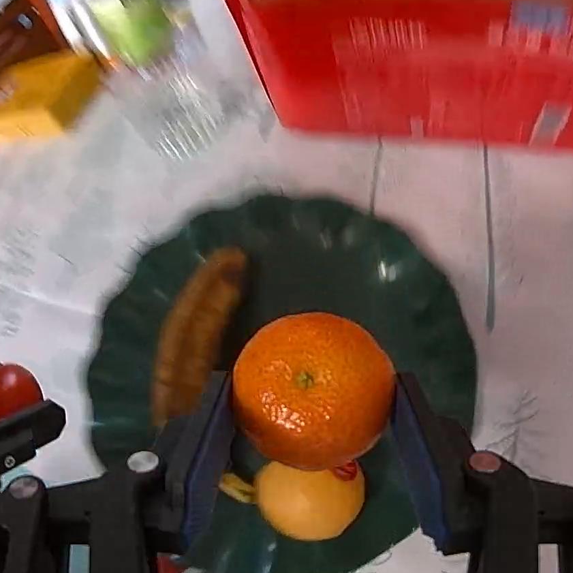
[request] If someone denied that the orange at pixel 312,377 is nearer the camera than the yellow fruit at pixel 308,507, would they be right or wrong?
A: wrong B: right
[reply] A
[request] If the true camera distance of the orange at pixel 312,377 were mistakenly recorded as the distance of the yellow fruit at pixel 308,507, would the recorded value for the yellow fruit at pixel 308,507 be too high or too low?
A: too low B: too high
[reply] A
